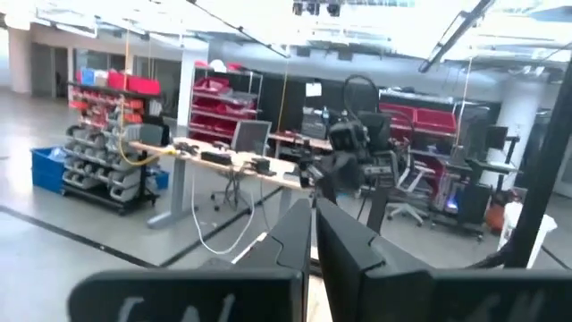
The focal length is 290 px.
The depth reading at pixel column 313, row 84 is 4.79 m.
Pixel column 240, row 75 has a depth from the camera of 5.31 m.
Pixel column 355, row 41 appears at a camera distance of 4.89 m.
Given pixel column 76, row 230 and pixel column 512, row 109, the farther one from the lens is pixel column 512, row 109.
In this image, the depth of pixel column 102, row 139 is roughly 2.84 m.
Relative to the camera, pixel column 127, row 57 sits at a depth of 5.39 m.
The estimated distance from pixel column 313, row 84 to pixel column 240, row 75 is 1.42 m.
